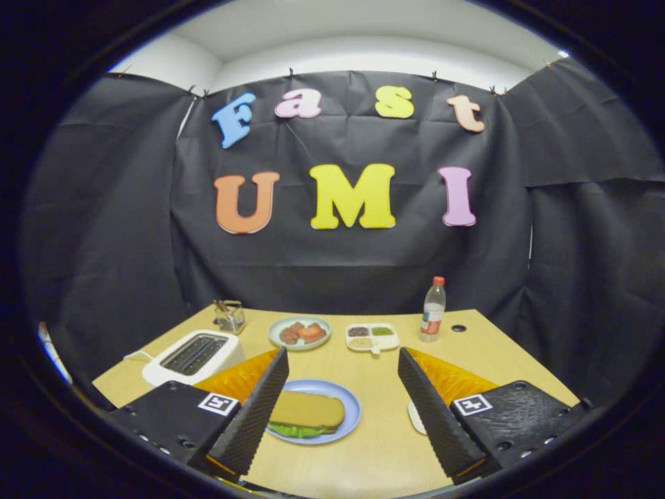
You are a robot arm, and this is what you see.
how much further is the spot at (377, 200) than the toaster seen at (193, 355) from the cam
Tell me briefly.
0.609 meters.
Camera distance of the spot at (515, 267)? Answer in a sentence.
The camera is 0.810 meters from the spot at (515, 267).
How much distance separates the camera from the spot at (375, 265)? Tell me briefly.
Roughly 0.935 meters.
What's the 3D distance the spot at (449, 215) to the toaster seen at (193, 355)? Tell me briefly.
1.031 meters or so.
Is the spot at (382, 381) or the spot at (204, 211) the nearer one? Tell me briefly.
The spot at (382, 381), by the look of it.
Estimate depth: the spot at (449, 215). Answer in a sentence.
It's roughly 0.871 meters from the lens.
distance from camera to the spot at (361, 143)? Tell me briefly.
Maybe 0.881 meters.
